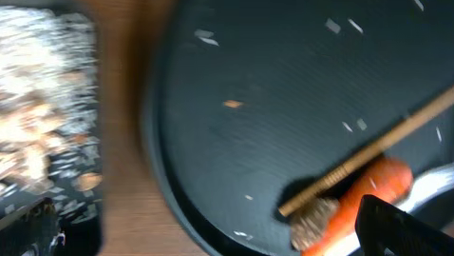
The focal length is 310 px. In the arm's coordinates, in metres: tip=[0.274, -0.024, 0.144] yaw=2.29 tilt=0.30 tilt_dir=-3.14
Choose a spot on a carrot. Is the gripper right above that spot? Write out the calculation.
Carrot: pixel (385, 181)
Where the gripper would land: (169, 103)
Error right in the picture ~ 0.193 m
Error up in the picture ~ -0.074 m
Picture right, in the arm's axes = (cos(yaw), sin(yaw)) = (cos(2.29), sin(2.29)) = (-0.659, 0.752)
Picture up, in the arm's axes = (-sin(yaw), cos(yaw)) = (-0.752, -0.659)
Move = error right * picture right + error up * picture up = 0.193 * (-0.659, 0.752) + (-0.074) * (-0.752, -0.659) = (-0.072, 0.194) m
New position = tip + move = (0.274, -0.024) + (-0.072, 0.194) = (0.202, 0.170) m
Length of the move = sqrt((-0.072)**2 + 0.194**2) = 0.207 m
Lined up (within 0.02 m)? 0.207 >= 0.02, so no
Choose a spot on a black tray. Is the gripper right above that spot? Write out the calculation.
Black tray: pixel (233, 155)
Where the gripper would land: (169, 103)
Error right in the picture ~ 0.054 m
Error up in the picture ~ -0.049 m
Picture right, in the arm's axes = (cos(yaw), sin(yaw)) = (cos(2.29), sin(2.29)) = (-0.659, 0.752)
Picture up, in the arm's axes = (-sin(yaw), cos(yaw)) = (-0.752, -0.659)
Move = error right * picture right + error up * picture up = 0.054 * (-0.659, 0.752) + (-0.049) * (-0.752, -0.659) = (0.001, 0.073) m
New position = tip + move = (0.274, -0.024) + (0.001, 0.073) = (0.275, 0.049) m
Length of the move = sqrt(0.001**2 + 0.073**2) = 0.073 m
Lined up (within 0.02 m)? 0.073 >= 0.02, so no
